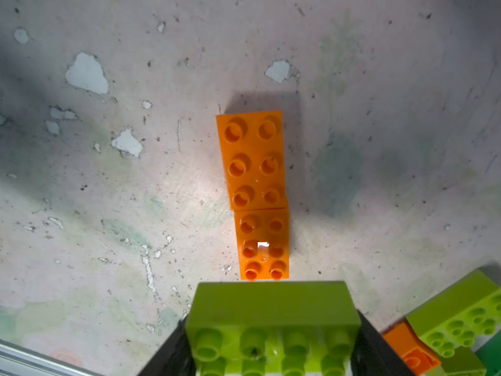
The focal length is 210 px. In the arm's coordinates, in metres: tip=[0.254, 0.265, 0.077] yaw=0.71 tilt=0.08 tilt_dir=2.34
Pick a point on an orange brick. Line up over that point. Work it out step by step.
Orange brick: at (261, 226)
Where the gripper would land: (268, 319)
Gap right in the picture ≈ -0.004 m
Gap up in the picture ≈ 0.023 m
Picture right, in the arm's axes = (cos(yaw), sin(yaw)) = (cos(0.71), sin(0.71)) = (0.758, 0.652)
Picture up, in the arm's axes = (-sin(yaw), cos(yaw)) = (-0.652, 0.758)
Move = gap right × picture right + gap up × picture up = -0.004 × (0.758, 0.652) + 0.023 × (-0.652, 0.758) = (-0.018, 0.015) m
Goal = tip + move = (0.254, 0.265) + (-0.018, 0.015) = (0.236, 0.280) m
Length of the move = √((-0.018)² + 0.015²) = 0.023 m
Lined up already (within 0.02 m)? 0.023 ≥ 0.02, so no
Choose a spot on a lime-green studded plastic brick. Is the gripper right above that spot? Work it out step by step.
Lime-green studded plastic brick: at (261, 328)
Where the gripper would land: (268, 319)
Gap right in the picture ≈ -0.003 m
Gap up in the picture ≈ 0.018 m, after correcting for the viewing angle (in raw pixels, the point is below the landing spot)
Picture right, in the arm's axes = (cos(yaw), sin(yaw)) = (cos(0.71), sin(0.71)) = (0.758, 0.652)
Picture up, in the arm's axes = (-sin(yaw), cos(yaw)) = (-0.652, 0.758)
Move = gap right × picture right + gap up × picture up = -0.003 × (0.758, 0.652) + 0.018 × (-0.652, 0.758) = (-0.014, 0.012) m
Goal = tip + move = (0.254, 0.265) + (-0.014, 0.012) = (0.240, 0.277) m
Length of the move = √((-0.014)² + 0.012²) = 0.018 m
Lined up (within 0.02 m)? 0.018 < 0.02, so yes
